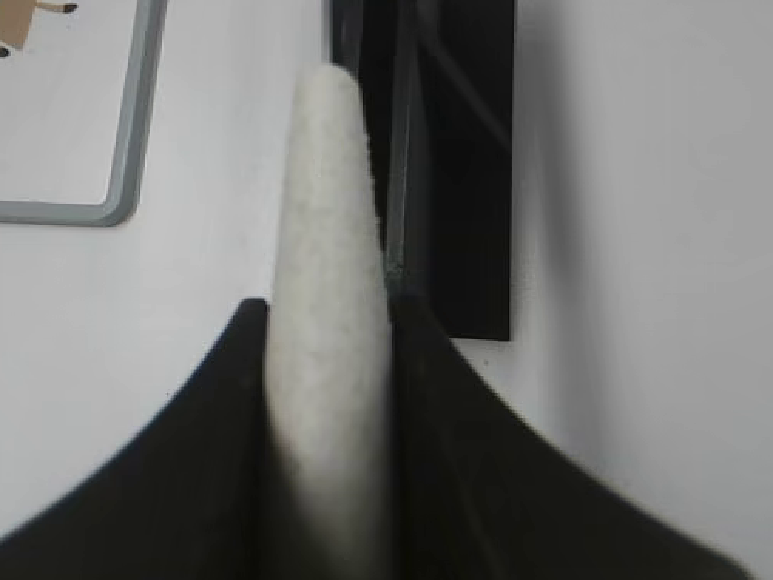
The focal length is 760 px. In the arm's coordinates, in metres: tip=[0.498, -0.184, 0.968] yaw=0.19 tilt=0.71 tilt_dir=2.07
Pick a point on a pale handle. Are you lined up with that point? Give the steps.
Pale handle: pixel (330, 306)
Going straight down, the gripper lands at: (333, 358)
Error right in the image ~ 0.005 m
Error up in the image ~ 0.005 m
Image right, in the arm's axes = (cos(yaw), sin(yaw)) = (cos(0.19), sin(0.19)) = (0.982, 0.189)
Image up, in the arm's axes = (-sin(yaw), cos(yaw)) = (-0.189, 0.982)
Move = error right * image right + error up * image up = 0.005 * (0.982, 0.189) + 0.005 * (-0.189, 0.982) = (0.004, 0.006) m
New position = tip + move = (0.498, -0.184) + (0.004, 0.006) = (0.502, -0.178) m
Length of the move = sqrt(0.004**2 + 0.006**2) = 0.007 m
Lined up (within 0.02 m)? 0.007 < 0.02, so yes
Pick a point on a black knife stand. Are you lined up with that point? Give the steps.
Black knife stand: pixel (421, 91)
Going straight down, the gripper lands at: (333, 358)
Error right in the image ~ 0.005 m
Error up in the image ~ 0.079 m
Image right, in the arm's axes = (cos(yaw), sin(yaw)) = (cos(0.19), sin(0.19)) = (0.982, 0.189)
Image up, in the arm's axes = (-sin(yaw), cos(yaw)) = (-0.189, 0.982)
Move = error right * image right + error up * image up = 0.005 * (0.982, 0.189) + 0.079 * (-0.189, 0.982) = (-0.010, 0.079) m
New position = tip + move = (0.498, -0.184) + (-0.010, 0.079) = (0.488, -0.105) m
Length of the move = sqrt((-0.010)**2 + 0.079**2) = 0.080 m
Lined up (within 0.02 m)? 0.080 >= 0.02, so no
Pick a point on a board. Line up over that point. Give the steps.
Board: pixel (77, 91)
Going straight down, the gripper lands at: (333, 358)
Error right in the image ~ -0.166 m
Error up in the image ~ 0.131 m
Image right, in the arm's axes = (cos(yaw), sin(yaw)) = (cos(0.19), sin(0.19)) = (0.982, 0.189)
Image up, in the arm's axes = (-sin(yaw), cos(yaw)) = (-0.189, 0.982)
Move = error right * image right + error up * image up = -0.166 * (0.982, 0.189) + 0.131 * (-0.189, 0.982) = (-0.188, 0.097) m
New position = tip + move = (0.498, -0.184) + (-0.188, 0.097) = (0.310, -0.087) m
Length of the move = sqrt((-0.188)**2 + 0.097**2) = 0.212 m
Lined up already (within 0.02 m)? 0.212 >= 0.02, so no
